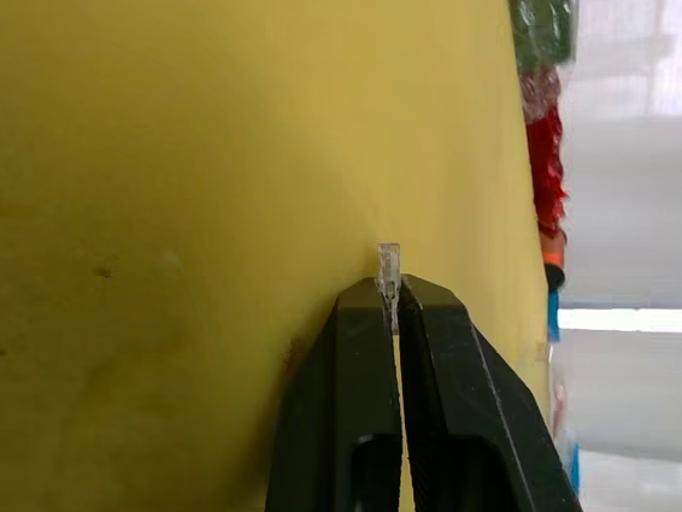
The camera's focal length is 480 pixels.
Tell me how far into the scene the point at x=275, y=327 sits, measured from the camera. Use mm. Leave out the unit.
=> 77
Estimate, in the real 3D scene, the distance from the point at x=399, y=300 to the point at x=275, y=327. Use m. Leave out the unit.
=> 0.026
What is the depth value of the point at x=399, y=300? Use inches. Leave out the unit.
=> 3.6
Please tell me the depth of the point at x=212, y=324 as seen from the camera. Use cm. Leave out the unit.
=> 6.6
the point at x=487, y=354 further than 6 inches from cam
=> No.
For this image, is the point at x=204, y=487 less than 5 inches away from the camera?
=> Yes.
